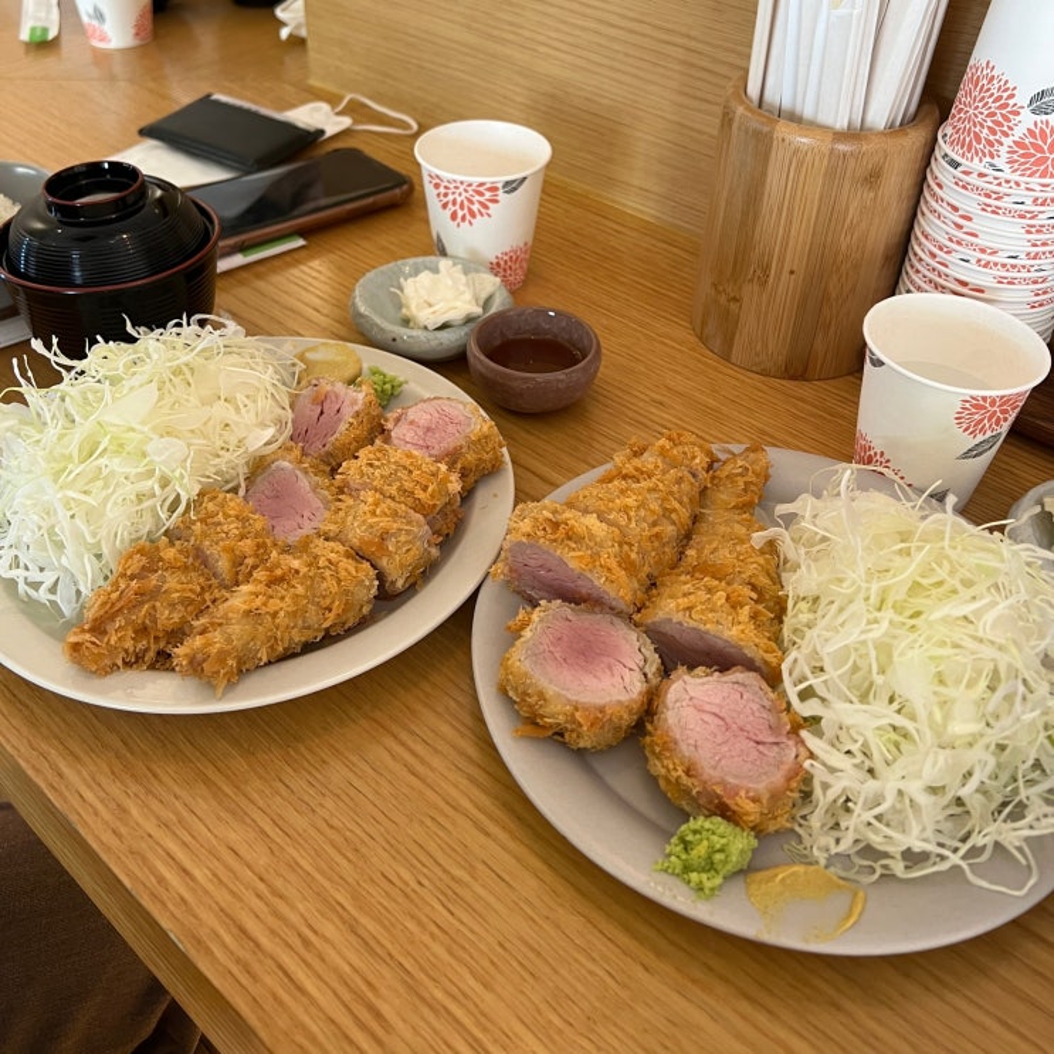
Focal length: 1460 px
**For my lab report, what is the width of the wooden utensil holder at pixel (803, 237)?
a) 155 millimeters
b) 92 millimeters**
b

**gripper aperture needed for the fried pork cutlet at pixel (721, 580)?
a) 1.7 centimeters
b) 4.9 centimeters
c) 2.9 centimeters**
b

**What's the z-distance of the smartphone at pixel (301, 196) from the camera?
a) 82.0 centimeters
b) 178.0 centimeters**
a

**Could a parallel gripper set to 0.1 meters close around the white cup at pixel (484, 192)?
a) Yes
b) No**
a

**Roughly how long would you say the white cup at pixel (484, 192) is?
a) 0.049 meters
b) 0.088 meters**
b

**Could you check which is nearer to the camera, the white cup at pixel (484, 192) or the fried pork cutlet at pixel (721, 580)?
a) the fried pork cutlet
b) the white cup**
a

